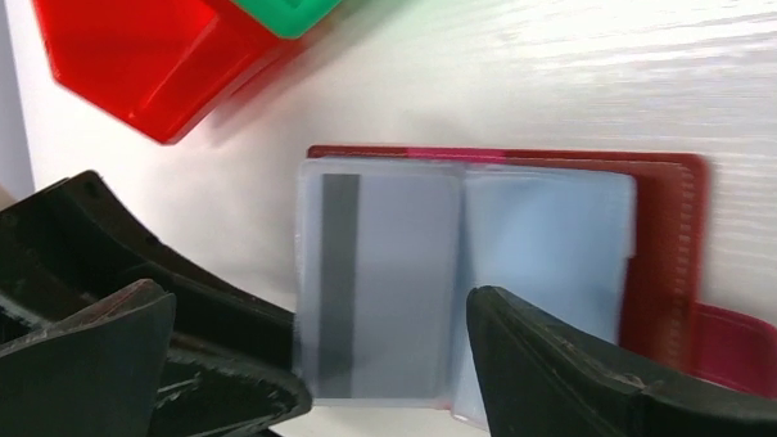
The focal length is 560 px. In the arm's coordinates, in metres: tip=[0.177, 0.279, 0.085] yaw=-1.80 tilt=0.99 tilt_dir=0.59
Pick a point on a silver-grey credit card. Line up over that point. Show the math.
Silver-grey credit card: at (382, 289)
Going straight down, the gripper lands at: (465, 248)
Error right in the picture ≈ -0.020 m
Error up in the picture ≈ -0.016 m
Picture right, in the arm's axes = (cos(yaw), sin(yaw)) = (cos(-1.80), sin(-1.80)) = (-0.227, -0.974)
Picture up, in the arm's axes = (-sin(yaw), cos(yaw)) = (0.974, -0.227)
Move = error right · picture right + error up · picture up = -0.020 · (-0.227, -0.974) + (-0.016) · (0.974, -0.227) = (-0.011, 0.023) m
Goal = tip + move = (0.177, 0.279) + (-0.011, 0.023) = (0.166, 0.302) m
Length of the move = √((-0.011)² + 0.023²) = 0.025 m
Lined up to begin with (within 0.02 m)? 0.025 ≥ 0.02, so no
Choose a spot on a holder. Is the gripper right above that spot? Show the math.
Holder: at (320, 325)
Going straight down, the gripper lands at: (465, 248)
Error right in the picture ≈ -0.034 m
Error up in the picture ≈ -0.030 m
Picture right, in the arm's axes = (cos(yaw), sin(yaw)) = (cos(-1.80), sin(-1.80)) = (-0.227, -0.974)
Picture up, in the arm's axes = (-sin(yaw), cos(yaw)) = (0.974, -0.227)
Move = error right · picture right + error up · picture up = -0.034 · (-0.227, -0.974) + (-0.030) · (0.974, -0.227) = (-0.022, 0.040) m
Goal = tip + move = (0.177, 0.279) + (-0.022, 0.040) = (0.155, 0.319) m
Length of the move = √((-0.022)² + 0.040²) = 0.046 m
Lined up (within 0.02 m)? 0.046 ≥ 0.02, so no
